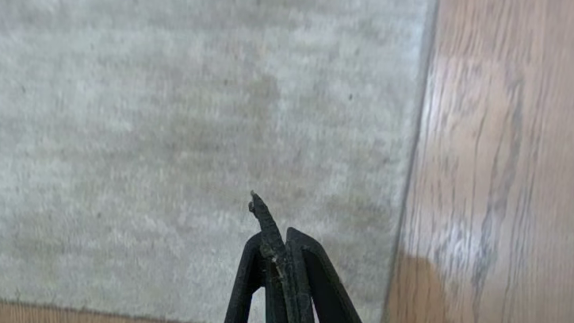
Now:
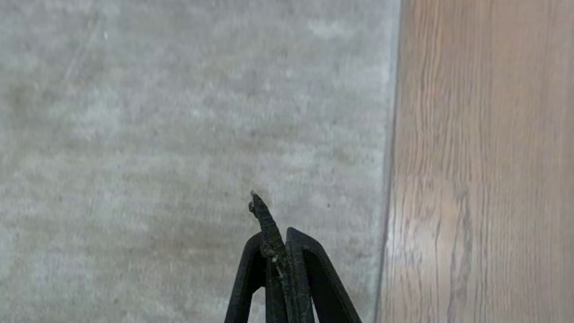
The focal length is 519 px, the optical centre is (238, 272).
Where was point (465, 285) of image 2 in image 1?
[506, 195]
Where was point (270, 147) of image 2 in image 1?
[280, 19]
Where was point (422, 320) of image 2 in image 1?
[451, 236]
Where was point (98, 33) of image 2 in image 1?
out of view
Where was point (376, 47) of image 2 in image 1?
out of view
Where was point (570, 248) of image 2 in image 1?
out of view
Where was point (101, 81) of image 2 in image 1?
out of view
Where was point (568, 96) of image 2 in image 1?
out of view
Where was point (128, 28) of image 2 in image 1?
out of view
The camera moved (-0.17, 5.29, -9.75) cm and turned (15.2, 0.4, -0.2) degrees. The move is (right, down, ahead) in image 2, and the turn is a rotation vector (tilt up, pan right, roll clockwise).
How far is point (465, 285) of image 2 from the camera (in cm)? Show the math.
Match in image 1: (506, 195)
Lens distortion: small
Without the rotation = (506, 195) rotated by (-15.2, -0.4, 0.2) degrees = (500, 334)
Shift in y = 334 − 285 = 49 px
Pixels from centre = 334 − 272 = 62 px
Depth = (focal length × move down − pixels from centre × move ahead) / shift = (519 × 5.29 − 62 × (-9.75)) / 49 = (2745.51 − (-604.5)) / 49 = 3350.01 / 49 = 68.4 cm
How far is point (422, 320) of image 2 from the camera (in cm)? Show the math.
Match in image 1: (451, 236)
Lens distortion: small
Without the rotation = (451, 236) rotated by (-15.2, -0.4, 0.2) degrees = (450, 376)
Shift in y = 376 − 320 = 56 px
Pixels from centre = 376 − 272 = 104 px
Depth = (focal length × move down − pixels from centre × move ahead) / shift = (519 × 5.29 − 104 × (-9.75)) / 56 = (2745.51 − (-1014)) / 56 = 3759.51 / 56 = 67.1 cm
